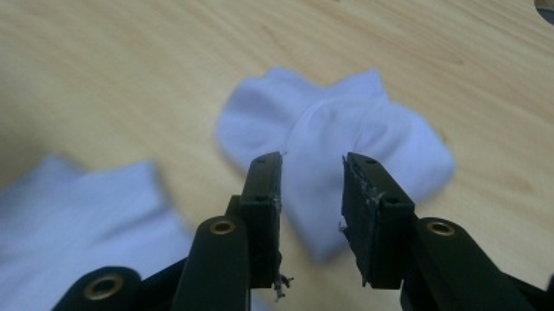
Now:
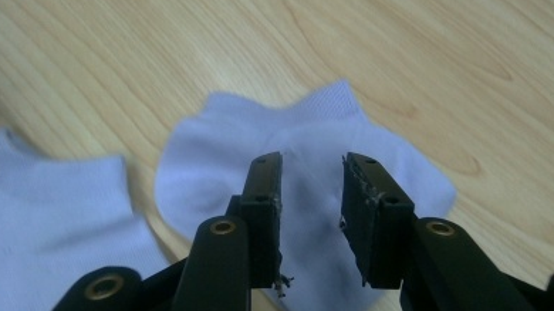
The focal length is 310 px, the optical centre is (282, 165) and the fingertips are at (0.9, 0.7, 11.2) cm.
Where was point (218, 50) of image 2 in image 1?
[215, 71]
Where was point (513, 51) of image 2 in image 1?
[461, 41]
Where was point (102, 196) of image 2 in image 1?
[138, 195]
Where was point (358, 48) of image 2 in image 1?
[331, 56]
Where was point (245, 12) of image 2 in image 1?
[233, 39]
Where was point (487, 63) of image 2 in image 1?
[441, 53]
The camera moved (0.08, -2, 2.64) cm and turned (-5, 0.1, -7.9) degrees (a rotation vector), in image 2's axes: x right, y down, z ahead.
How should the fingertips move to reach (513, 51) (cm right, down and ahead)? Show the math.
Match in image 1: (461, 41)
Lens distortion: small
Without the rotation = (461, 41) rotated by (5, -0.1, 7.9) degrees = (485, 36)
Parallax in x = 485 - 513 = -28 px
Pixels from centre = 485 - 282 = 203 px
Depth = (focal length * move right - pixels from centre * move ahead) / parallax = (310 * 0.08 - 203 * 2.64) / (-28) = (24.8 - 535.92) / (-28) = -511.12 / (-28) = 18.3 cm
Right of the camera: about 13.8 cm
Down from the camera: about -6.8 cm
From the fingertips = (right, down, depth) - fingertips = (13.8, -6.8, 18.3) - (0.9, 0.7, 11.2) = (12.9, -7.5, 7.1) cm
If I closed now, would that point be between the fingertips? no
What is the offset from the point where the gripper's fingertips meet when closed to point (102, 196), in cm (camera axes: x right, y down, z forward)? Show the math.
Match in image 1: (138, 195)
Lens distortion: small
Without the rotation = (138, 195) rotated by (5, -0.1, 7.9) degrees = (137, 148)
Parallax in y = 148 - 196 = -48 px
Pixels from centre = 148 - 165 = -17 px
Depth = (focal length * move down - pixels from centre * move ahead) / parallax = (310 * (-2) - (-17) * 2.64) / (-48) = (-620 - (-44.88)) / (-48) = -575.12 / (-48) = 12.0 cm
Right of the camera = (x - centre x) * depth / focal length = (102 - 282) * 12.0 / 310 = -7.0 cm
Down from the camera = (y - centre y) * depth / focal length = (196 - 165) * 12.0 / 310 = 1.2 cm
From the fingertips = (right, down, depth) - fingertips = (-7.0, 1.2, 12.0) - (0.9, 0.7, 11.2) = (-7.9, 0.5, 0.8) cm
If I closed now, would that point be between the fingertips? no
